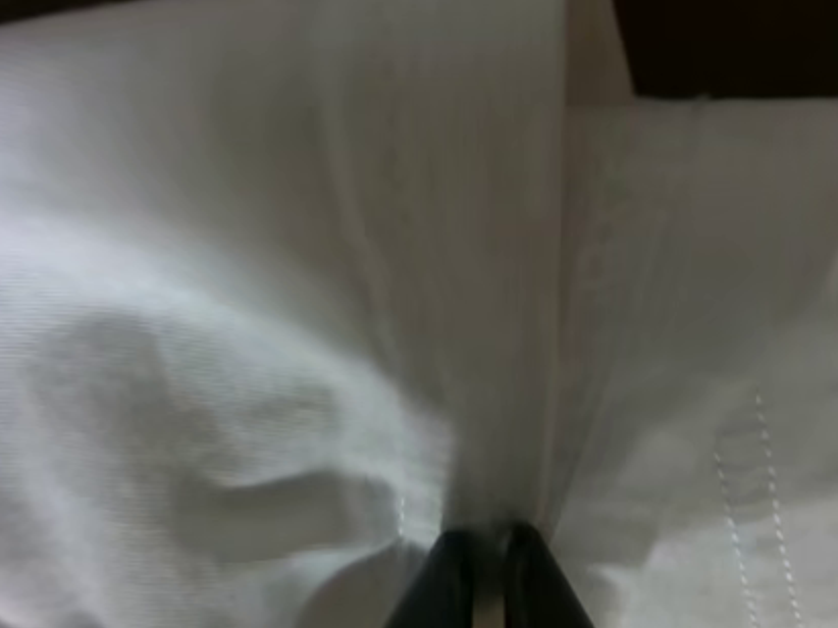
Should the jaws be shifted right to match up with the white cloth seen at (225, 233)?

No

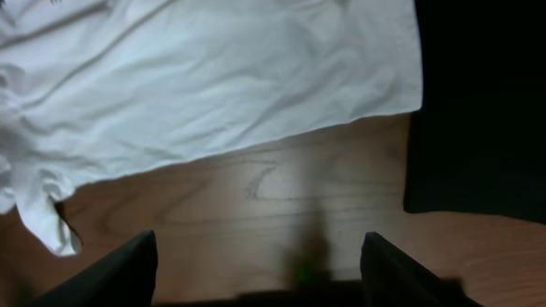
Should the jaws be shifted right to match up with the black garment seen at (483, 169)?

Yes

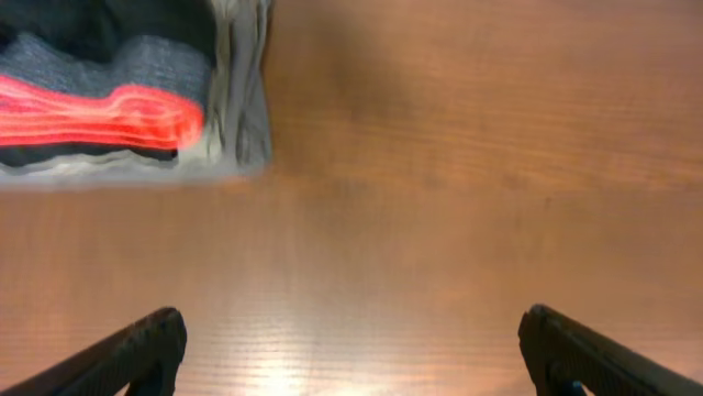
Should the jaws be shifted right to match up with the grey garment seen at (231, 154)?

No

